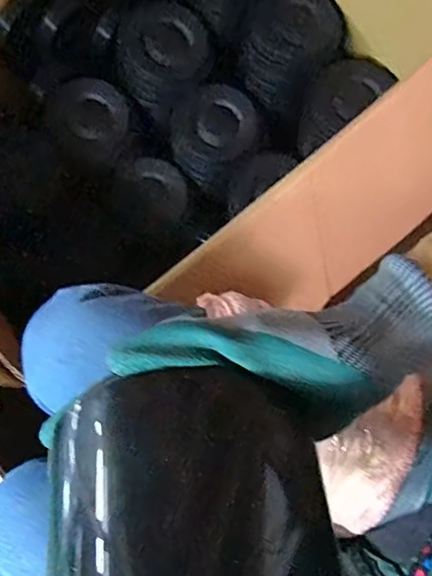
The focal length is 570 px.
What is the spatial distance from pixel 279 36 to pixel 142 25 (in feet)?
0.613

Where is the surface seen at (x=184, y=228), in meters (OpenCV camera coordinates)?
(-0.043, -0.076, 0.853)

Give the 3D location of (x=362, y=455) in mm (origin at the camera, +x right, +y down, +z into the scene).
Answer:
(111, 129, 411)

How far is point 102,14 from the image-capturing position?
844 millimetres

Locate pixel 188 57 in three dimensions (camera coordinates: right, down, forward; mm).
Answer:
(-35, -302, 843)

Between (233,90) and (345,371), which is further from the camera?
(233,90)

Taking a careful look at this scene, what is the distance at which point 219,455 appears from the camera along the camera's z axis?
0.849 feet

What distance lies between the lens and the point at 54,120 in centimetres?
84.5

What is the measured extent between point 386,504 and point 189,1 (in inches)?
27.51

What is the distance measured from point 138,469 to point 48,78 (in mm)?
735

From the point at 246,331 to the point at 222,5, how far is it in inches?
27.56

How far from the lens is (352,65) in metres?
0.794

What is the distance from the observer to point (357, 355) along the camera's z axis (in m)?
0.246

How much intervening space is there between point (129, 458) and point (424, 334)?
0.149 meters

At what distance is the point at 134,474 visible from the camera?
0.806 ft

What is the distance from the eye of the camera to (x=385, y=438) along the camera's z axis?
411mm

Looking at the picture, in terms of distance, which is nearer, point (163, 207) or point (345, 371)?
point (345, 371)

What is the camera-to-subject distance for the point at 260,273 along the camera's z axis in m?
0.602

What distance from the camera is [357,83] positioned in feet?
2.587

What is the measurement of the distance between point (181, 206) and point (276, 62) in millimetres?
225
